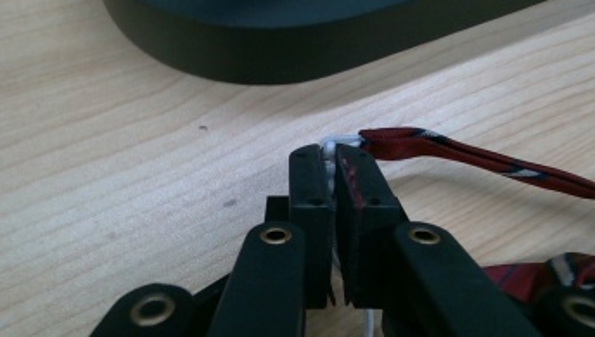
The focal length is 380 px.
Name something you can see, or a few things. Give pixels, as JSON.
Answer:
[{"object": "thin white cord", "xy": [338, 139]}]

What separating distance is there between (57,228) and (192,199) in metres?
0.042

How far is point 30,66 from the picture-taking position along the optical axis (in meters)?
0.142

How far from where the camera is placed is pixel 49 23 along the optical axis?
15.2 centimetres

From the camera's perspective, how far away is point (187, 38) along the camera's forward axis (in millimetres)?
125

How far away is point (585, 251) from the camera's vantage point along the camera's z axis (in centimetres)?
12.2

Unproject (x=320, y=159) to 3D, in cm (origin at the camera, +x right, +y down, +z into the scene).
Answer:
(0.6, -0.2, 9.7)

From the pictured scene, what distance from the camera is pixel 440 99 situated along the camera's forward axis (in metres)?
0.144

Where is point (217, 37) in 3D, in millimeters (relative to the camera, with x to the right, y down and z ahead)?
(-26, -43, 121)

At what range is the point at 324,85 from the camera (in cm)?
14.4

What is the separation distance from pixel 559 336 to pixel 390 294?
2.9 cm

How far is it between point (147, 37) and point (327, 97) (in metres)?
0.071

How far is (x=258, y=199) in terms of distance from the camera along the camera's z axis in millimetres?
124

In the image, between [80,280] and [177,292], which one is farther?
[80,280]

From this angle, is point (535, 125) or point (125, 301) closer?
point (125, 301)

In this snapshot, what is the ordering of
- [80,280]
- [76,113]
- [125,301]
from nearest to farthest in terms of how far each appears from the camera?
1. [125,301]
2. [80,280]
3. [76,113]

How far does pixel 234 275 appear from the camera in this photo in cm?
6.1

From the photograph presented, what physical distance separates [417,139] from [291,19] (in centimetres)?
7.3
